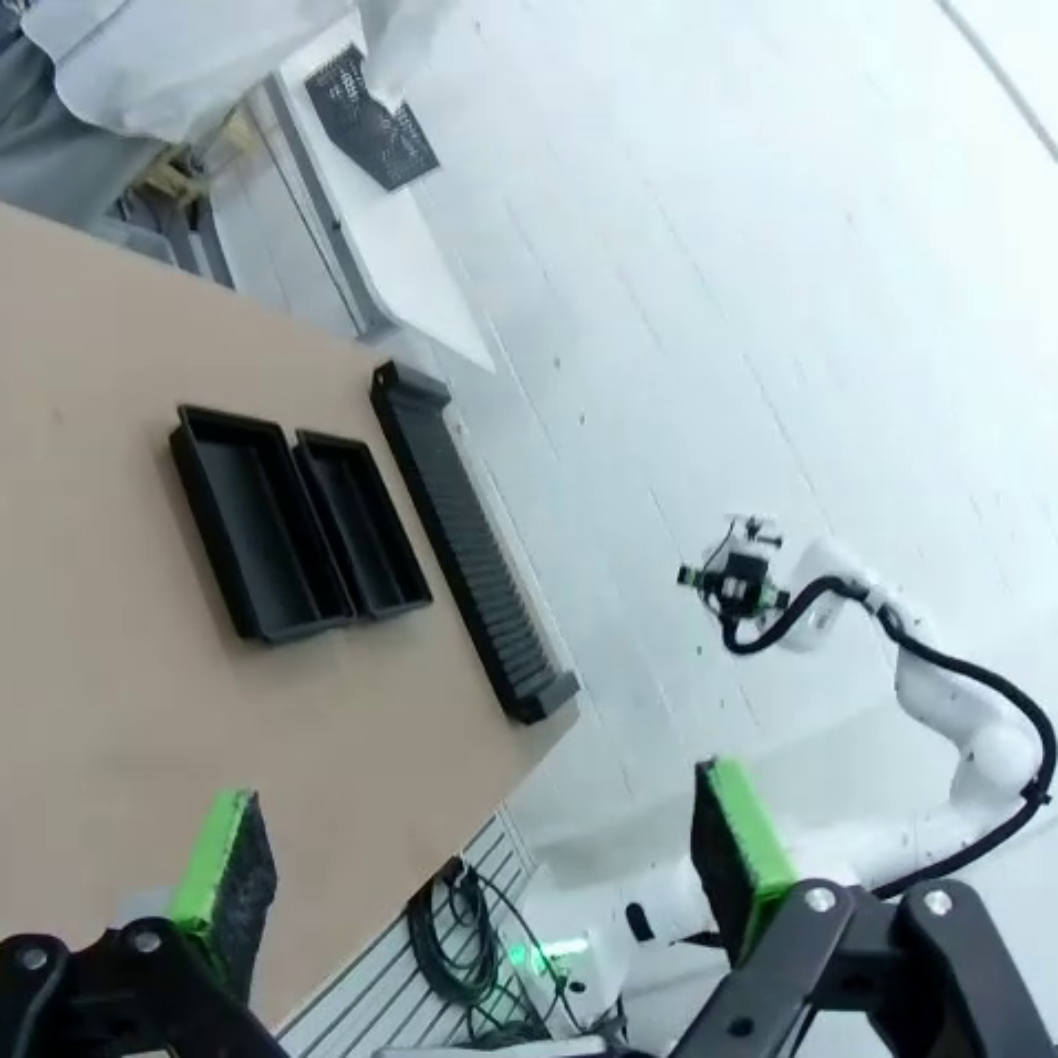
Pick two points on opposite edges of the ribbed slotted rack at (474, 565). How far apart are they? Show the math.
Actual span ≈ 47.3 cm
Edge pixels: (391, 363), (548, 715)
Span in pixels = √((548 − 391)² + (715 − 363)²) = 385 px
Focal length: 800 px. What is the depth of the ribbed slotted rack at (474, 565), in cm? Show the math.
Depth = focal length × actual span ÷ span in pixels = 800 × 47.3 ÷ 385 = 98.3 cm
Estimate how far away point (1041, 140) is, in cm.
173.0
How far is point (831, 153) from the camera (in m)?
1.95
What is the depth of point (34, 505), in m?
0.42
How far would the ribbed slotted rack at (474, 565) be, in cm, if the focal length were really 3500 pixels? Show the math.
Depth = focal length × actual span ÷ span in pixels = 3500 × 47.3 ÷ 385 = 430.0 cm
